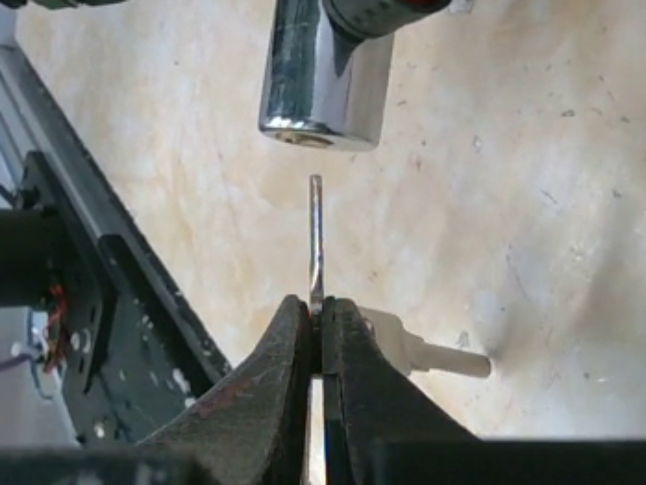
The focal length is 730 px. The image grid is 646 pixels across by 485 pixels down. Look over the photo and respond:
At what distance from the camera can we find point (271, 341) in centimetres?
11.6

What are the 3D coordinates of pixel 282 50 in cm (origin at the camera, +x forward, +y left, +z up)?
(13.8, 0.8, 3.7)

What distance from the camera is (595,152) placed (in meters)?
0.16

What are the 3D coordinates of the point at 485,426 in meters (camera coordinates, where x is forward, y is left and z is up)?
(0.186, -0.042, -0.047)

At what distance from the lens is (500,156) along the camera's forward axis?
18.1cm

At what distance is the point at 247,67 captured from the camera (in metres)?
0.29

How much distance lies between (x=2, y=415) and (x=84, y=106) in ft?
0.97

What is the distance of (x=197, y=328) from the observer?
0.33m

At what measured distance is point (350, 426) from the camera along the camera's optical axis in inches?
3.25

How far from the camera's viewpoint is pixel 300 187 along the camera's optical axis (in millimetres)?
256

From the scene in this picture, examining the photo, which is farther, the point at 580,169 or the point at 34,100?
the point at 34,100

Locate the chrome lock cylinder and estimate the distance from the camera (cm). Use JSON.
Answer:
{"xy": [313, 58], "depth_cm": 13.5}

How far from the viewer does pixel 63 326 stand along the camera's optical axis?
0.45 meters

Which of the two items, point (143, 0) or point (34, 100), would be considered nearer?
point (143, 0)

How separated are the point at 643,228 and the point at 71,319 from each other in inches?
14.27

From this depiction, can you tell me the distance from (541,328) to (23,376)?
1.572 feet

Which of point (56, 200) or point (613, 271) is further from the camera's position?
point (56, 200)

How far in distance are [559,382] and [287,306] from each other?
2.84 inches
